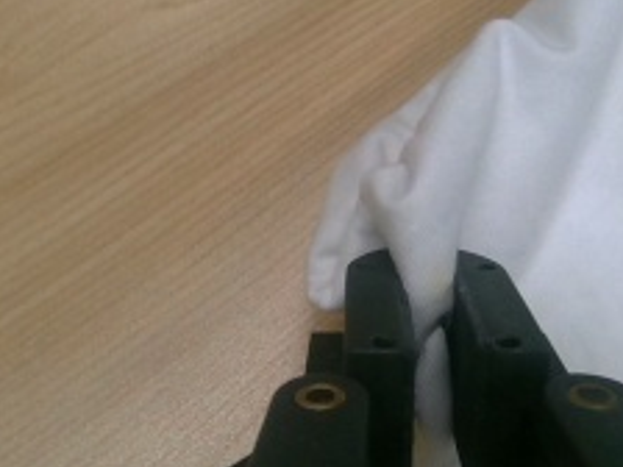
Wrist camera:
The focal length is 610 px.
Give me the depth of pixel x=18, y=212. Roughly is fine. 14 cm
Find the distance between pixel x=577, y=415 and the camera. Roughly is fine. 6 cm
What distance is pixel x=382, y=371 from the camera at? Roughly is fine. 8 cm
Estimate depth: pixel x=293, y=296. Roughly is fine. 13 cm
Quick one: depth of pixel x=243, y=393? Roughly is fine. 12 cm
